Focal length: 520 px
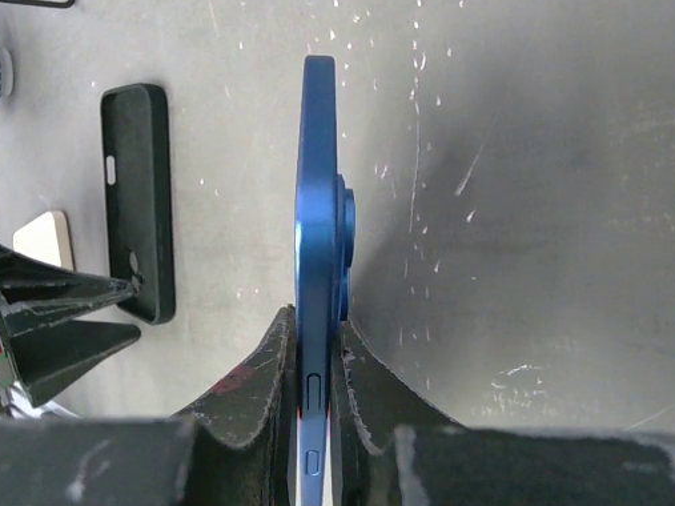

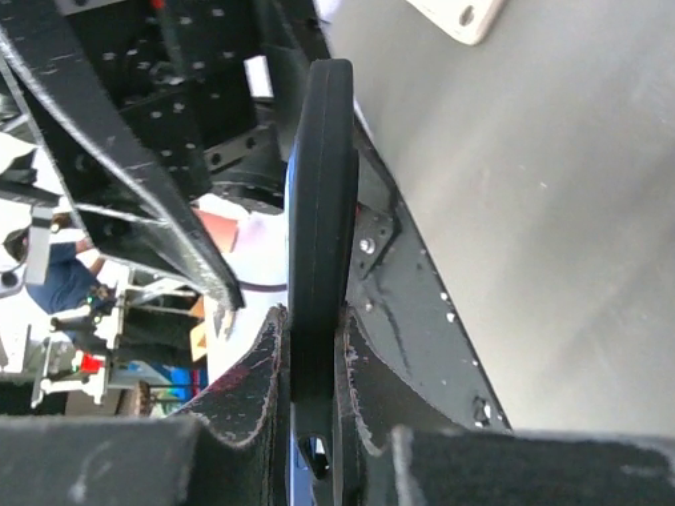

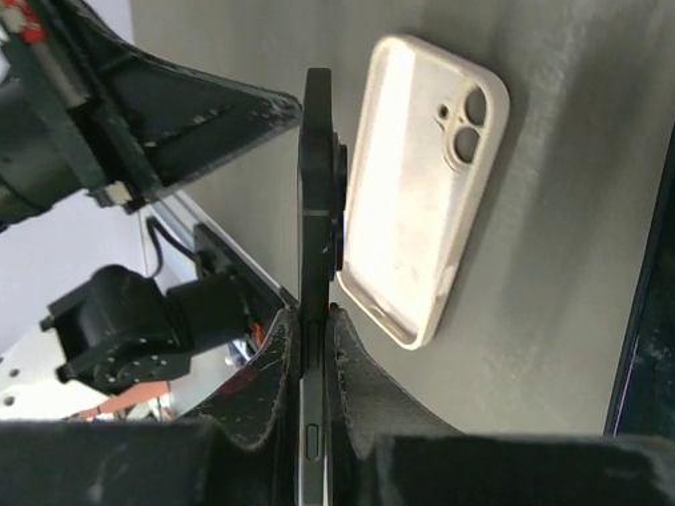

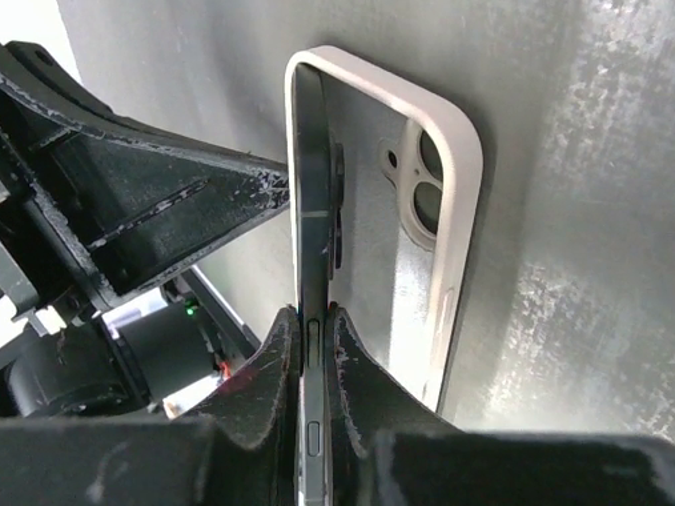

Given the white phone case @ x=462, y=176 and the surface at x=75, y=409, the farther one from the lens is the surface at x=75, y=409.
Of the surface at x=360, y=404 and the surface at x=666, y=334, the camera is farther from the surface at x=666, y=334.
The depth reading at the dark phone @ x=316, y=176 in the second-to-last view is 10.9 centimeters.
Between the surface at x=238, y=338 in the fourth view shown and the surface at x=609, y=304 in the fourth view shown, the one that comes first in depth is the surface at x=609, y=304 in the fourth view shown.
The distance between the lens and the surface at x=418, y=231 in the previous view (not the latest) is 26.8 centimeters.
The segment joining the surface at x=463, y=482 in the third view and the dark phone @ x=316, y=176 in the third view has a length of 8.4 centimeters.
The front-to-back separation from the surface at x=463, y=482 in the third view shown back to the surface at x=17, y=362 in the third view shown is 34.1 centimeters.
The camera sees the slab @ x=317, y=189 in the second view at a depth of 10.7 centimeters.
